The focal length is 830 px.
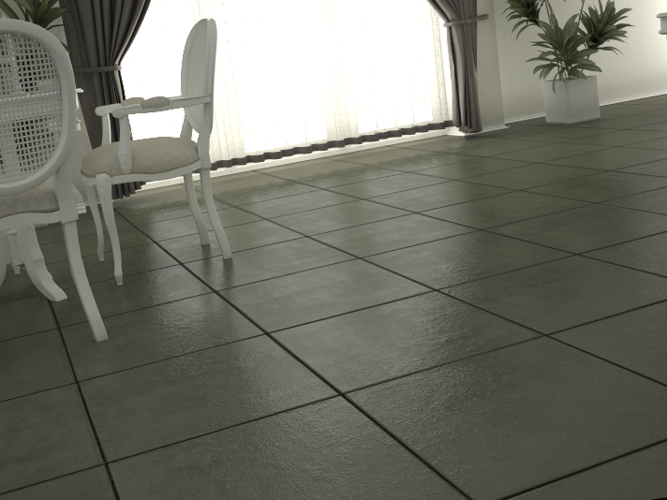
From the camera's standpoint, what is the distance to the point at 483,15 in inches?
266

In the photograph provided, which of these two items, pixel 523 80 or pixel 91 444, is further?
pixel 523 80

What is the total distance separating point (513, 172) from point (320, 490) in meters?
3.54

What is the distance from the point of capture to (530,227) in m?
3.53

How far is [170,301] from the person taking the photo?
310cm

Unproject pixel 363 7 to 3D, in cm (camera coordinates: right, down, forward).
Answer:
(23, -187, 633)

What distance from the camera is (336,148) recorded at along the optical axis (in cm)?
683

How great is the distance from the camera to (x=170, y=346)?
260 centimetres

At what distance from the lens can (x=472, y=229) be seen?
3.62m

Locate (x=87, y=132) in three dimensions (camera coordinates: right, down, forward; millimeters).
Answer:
(-1701, -813, 5634)

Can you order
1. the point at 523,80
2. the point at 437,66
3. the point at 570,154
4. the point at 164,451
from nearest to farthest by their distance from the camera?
the point at 164,451 → the point at 570,154 → the point at 437,66 → the point at 523,80

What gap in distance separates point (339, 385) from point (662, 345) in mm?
823

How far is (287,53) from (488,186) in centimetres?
236

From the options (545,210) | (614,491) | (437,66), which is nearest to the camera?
(614,491)

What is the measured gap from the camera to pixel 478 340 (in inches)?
91.6

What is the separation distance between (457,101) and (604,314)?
14.5ft

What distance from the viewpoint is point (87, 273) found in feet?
12.3

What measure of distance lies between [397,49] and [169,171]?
359 centimetres

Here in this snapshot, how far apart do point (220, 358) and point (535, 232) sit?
157 cm

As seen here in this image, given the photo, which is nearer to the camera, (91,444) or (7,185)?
(91,444)

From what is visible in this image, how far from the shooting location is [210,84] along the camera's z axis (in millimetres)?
3494

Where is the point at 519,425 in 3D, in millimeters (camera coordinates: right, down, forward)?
(397, 375, 1808)

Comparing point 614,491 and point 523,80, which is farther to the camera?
point 523,80
